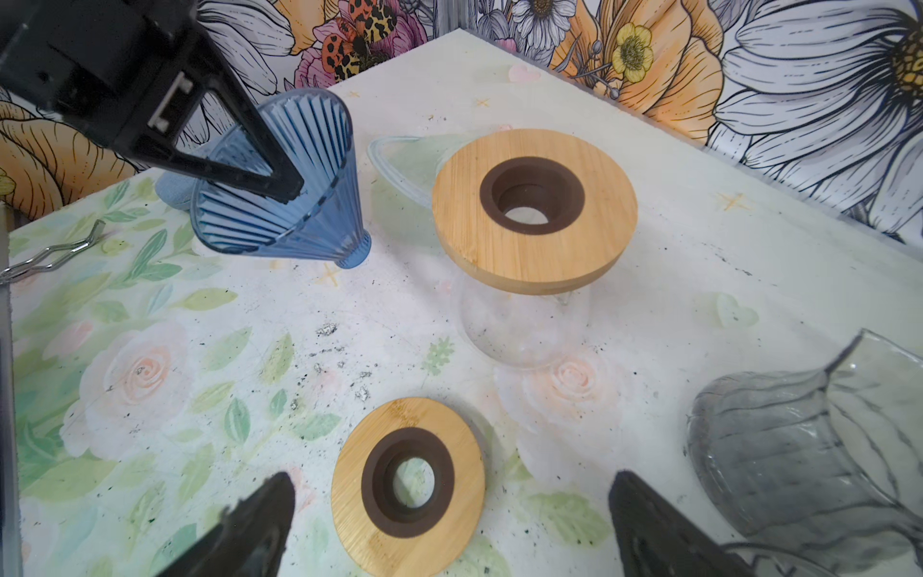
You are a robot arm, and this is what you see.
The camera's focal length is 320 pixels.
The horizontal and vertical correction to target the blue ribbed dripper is 11.7 cm left and 4.4 cm up.
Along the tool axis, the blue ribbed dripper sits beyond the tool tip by 12.3 cm.
